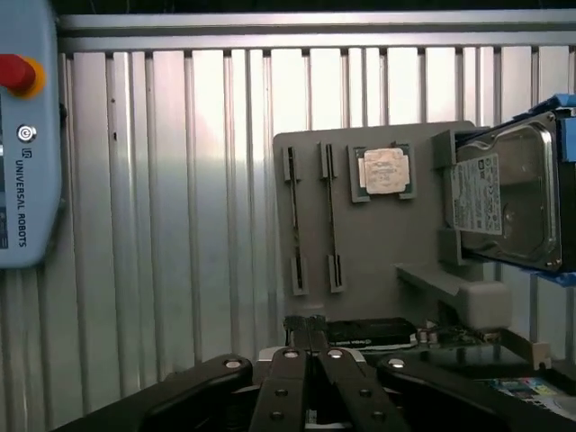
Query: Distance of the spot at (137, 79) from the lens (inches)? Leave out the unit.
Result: 14.2
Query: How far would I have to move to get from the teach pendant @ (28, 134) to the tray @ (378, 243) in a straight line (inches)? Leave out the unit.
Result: 13.6
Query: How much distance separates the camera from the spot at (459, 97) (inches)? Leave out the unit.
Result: 14.5
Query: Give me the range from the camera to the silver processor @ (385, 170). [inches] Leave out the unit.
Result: 13.6
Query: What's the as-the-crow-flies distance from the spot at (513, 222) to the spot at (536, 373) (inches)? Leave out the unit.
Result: 8.2
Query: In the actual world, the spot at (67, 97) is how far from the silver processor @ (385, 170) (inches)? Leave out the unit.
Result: 13.0
